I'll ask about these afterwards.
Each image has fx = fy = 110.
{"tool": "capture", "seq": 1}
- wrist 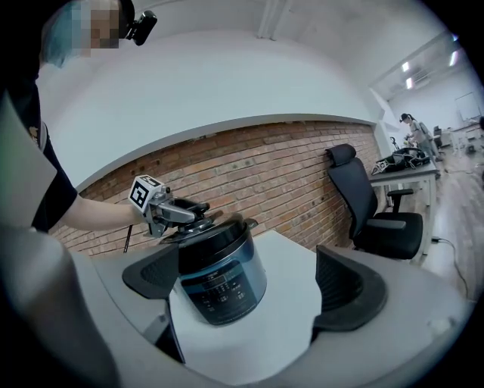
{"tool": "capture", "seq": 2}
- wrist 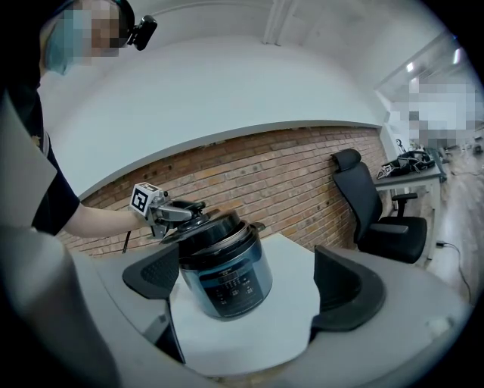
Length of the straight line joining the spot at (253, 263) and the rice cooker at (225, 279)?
~6.8 cm

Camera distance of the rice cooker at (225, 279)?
~19.0 cm

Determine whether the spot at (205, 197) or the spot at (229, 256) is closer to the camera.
the spot at (229, 256)

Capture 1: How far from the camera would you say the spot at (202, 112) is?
~53.9 cm

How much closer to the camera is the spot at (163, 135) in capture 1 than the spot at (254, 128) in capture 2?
18.1 cm

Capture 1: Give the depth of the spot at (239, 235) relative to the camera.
~23.1 cm

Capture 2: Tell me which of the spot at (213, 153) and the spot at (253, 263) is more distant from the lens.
the spot at (213, 153)

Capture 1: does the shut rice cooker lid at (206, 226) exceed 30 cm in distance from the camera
no

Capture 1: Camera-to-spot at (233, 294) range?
~16.6 cm

